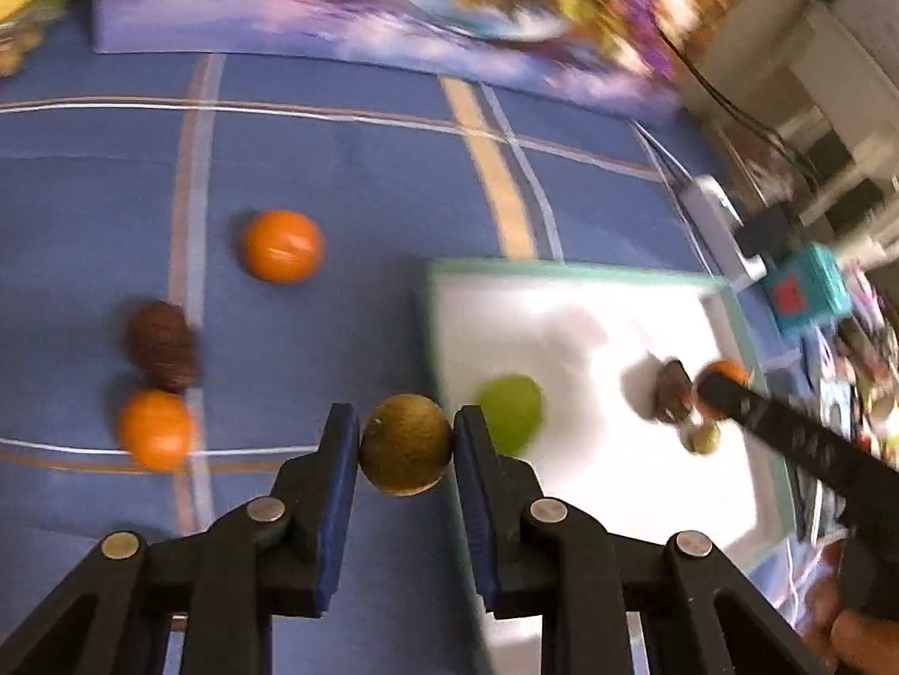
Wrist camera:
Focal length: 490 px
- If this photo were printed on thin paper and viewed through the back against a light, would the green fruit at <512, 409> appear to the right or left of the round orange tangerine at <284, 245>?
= left
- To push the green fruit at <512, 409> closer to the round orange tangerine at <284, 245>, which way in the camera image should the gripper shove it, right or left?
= left
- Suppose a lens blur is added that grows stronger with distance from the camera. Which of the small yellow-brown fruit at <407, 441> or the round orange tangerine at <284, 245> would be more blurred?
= the round orange tangerine
